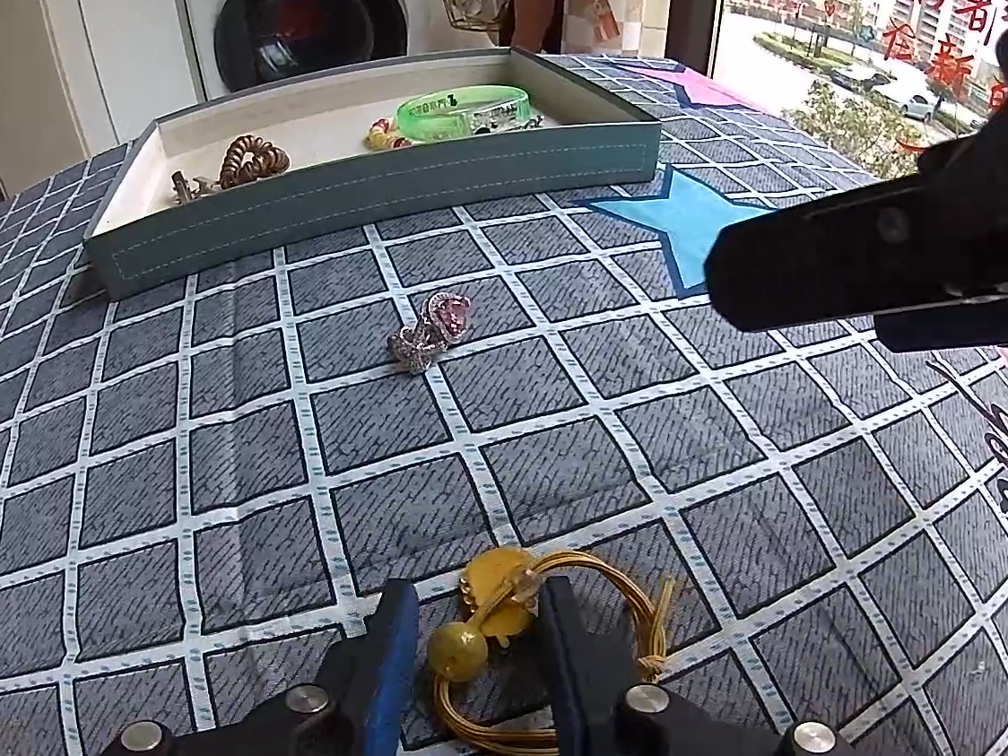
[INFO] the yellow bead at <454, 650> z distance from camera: 11.2 cm.
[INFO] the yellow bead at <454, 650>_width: 1.3 cm.
